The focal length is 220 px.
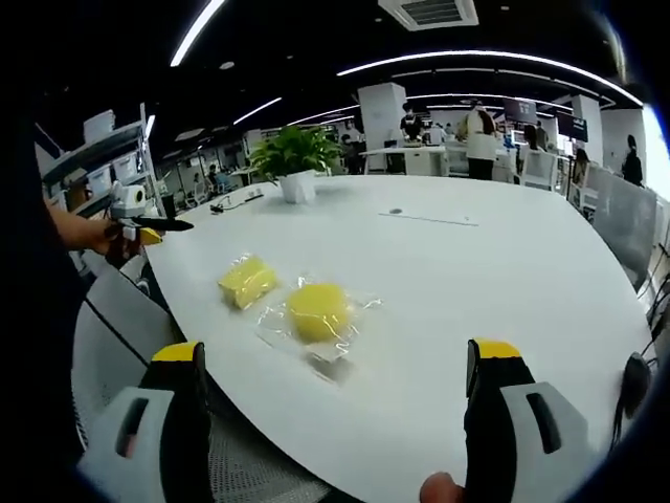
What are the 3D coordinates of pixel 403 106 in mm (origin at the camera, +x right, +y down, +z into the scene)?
(1371, -2882, 3701)

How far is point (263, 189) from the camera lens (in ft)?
4.900

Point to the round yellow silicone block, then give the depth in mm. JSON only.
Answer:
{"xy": [318, 312], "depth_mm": 256}

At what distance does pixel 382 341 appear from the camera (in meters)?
0.247

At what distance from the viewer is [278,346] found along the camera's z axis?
262 millimetres

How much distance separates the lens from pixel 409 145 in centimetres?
354.7

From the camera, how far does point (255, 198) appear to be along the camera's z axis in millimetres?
1191

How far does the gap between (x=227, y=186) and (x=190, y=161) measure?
5.190 feet

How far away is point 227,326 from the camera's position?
305 millimetres

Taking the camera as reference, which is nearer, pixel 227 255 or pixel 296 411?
pixel 296 411

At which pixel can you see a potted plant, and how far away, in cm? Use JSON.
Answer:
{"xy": [293, 161], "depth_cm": 80.2}

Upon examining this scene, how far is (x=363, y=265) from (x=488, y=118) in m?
2.592

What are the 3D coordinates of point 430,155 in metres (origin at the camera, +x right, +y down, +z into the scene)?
(1.332, -1.296, 2.729)

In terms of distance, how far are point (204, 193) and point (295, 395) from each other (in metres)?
5.949

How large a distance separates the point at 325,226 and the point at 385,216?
17.2cm

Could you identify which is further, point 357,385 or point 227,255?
point 227,255

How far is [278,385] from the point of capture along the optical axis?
0.208 meters

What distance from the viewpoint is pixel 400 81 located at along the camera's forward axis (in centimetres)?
444.4
